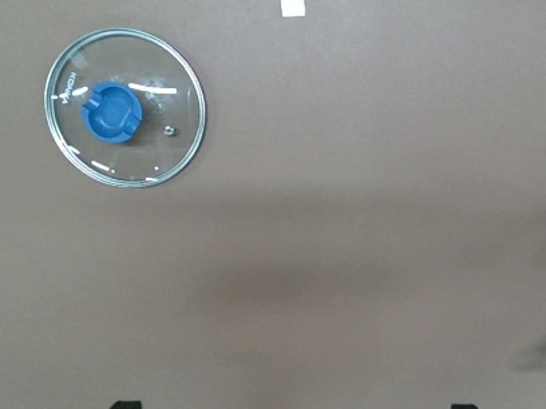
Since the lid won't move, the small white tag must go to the left in the image to meet it.
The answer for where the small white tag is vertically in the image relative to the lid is up.
